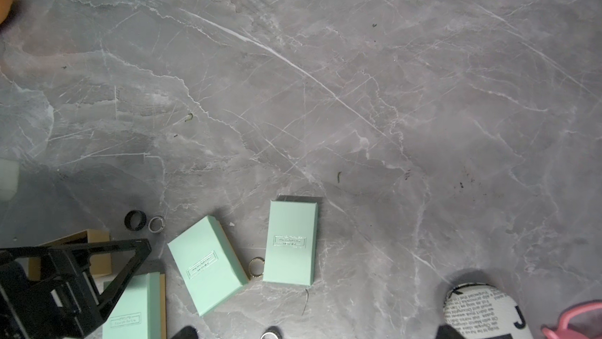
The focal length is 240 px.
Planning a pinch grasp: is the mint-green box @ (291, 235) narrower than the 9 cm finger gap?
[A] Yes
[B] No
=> [A] Yes
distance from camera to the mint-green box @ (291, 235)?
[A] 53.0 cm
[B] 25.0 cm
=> [B] 25.0 cm
